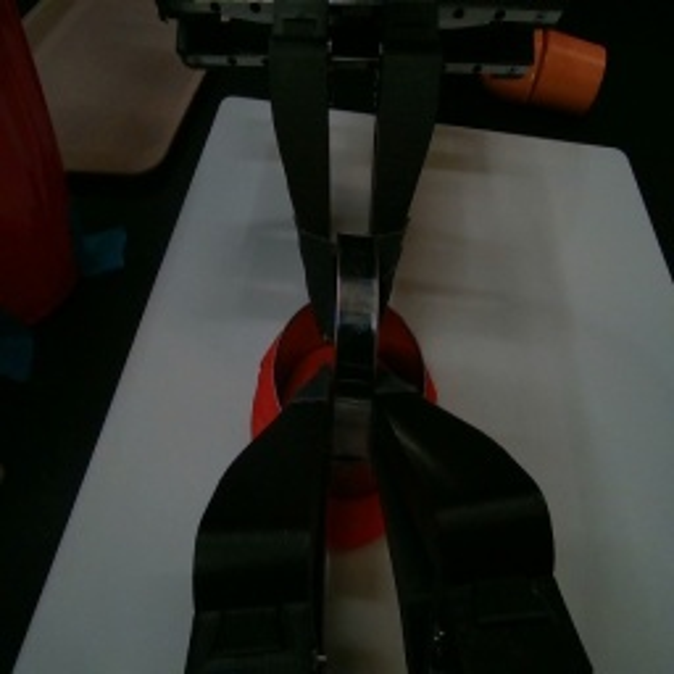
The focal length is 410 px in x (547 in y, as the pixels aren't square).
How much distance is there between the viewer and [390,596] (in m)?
0.146

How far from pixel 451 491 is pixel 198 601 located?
4.8cm

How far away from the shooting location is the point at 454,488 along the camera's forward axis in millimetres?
79

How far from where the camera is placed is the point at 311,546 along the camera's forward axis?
72 millimetres

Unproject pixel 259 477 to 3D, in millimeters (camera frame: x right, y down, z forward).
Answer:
(-17, 22, 88)

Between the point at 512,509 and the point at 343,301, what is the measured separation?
52 mm

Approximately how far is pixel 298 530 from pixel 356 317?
4.5cm

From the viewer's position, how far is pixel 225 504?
0.258 ft

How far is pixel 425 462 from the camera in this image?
88 millimetres

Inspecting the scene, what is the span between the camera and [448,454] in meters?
0.090

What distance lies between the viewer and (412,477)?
0.085 meters

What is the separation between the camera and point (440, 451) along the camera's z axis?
0.299 feet

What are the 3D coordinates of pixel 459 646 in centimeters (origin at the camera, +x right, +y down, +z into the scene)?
(1.9, 3.7, 6.5)

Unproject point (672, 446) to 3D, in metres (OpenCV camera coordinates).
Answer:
(0.148, 0.036, 0.180)

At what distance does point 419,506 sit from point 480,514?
0.012 metres

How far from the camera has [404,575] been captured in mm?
106
